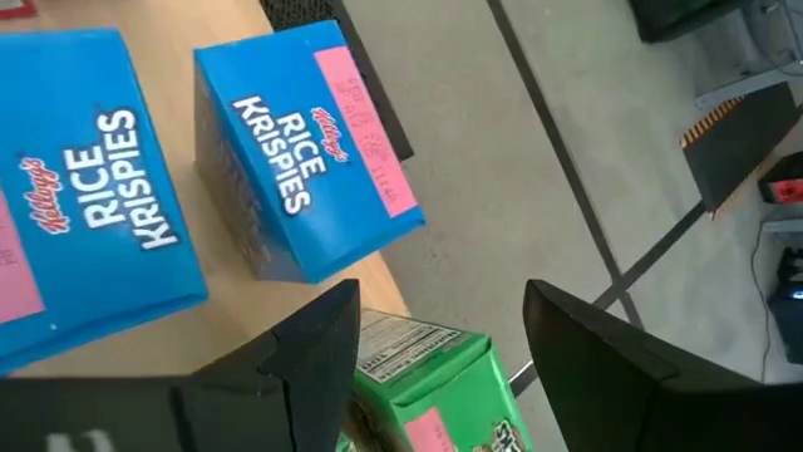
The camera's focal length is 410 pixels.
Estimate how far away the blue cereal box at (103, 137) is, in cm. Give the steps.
Real size ≈ 7.3 cm
Opposite edges: (103, 29), (103, 335)
Apparent size = 335 - 29 = 306 px
Depth = focal length · real size / apparent size = 410 · 7.3 / 306 = 9.8 cm
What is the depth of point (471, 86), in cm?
155.1
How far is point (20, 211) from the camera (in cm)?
8.5
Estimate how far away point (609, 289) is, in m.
1.780
